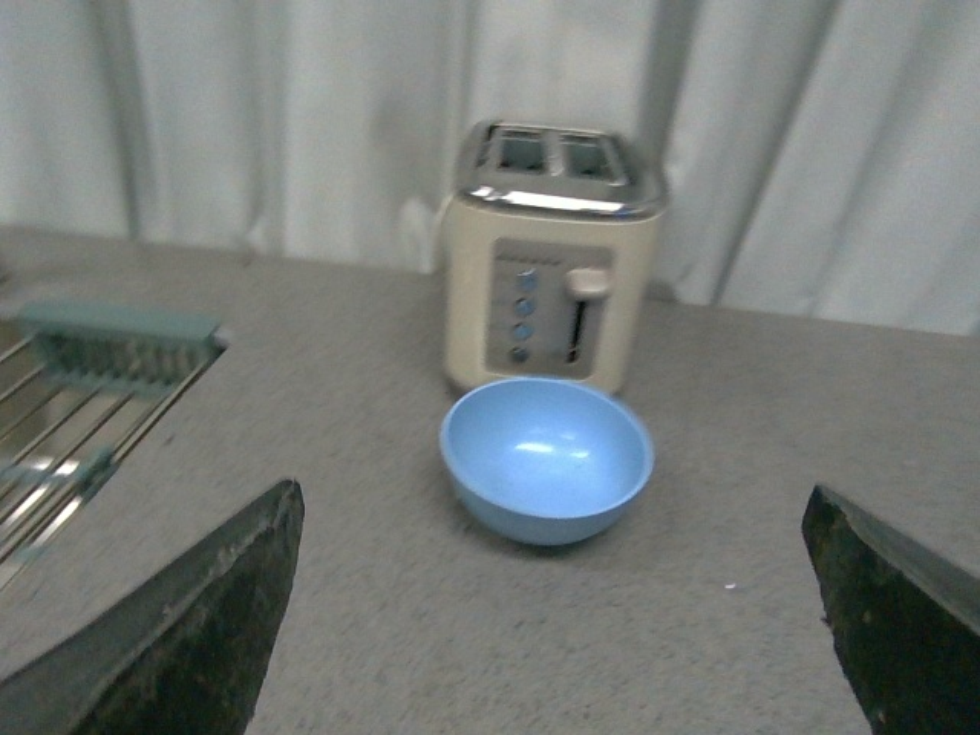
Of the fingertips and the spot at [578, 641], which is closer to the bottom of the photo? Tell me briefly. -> The spot at [578, 641] is closer to the bottom edge than the fingertips.
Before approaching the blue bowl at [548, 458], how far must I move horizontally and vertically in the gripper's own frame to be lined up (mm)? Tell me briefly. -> Move the gripper 35 millimetres right and 215 millimetres down.
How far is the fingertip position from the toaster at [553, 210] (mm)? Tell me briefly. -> The toaster at [553, 210] lies roughly 337 millimetres from the fingertips.
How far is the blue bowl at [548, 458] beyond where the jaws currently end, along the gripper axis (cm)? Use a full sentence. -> The approach depth from the fingertips to the blue bowl at [548, 458] is about 28.6 centimetres.
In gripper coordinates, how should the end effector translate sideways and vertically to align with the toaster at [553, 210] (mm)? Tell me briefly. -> The gripper should go 34 millimetres right and 42 millimetres down.
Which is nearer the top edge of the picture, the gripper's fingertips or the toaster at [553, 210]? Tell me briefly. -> The toaster at [553, 210] is nearer the top of the picture than the gripper's fingertips.
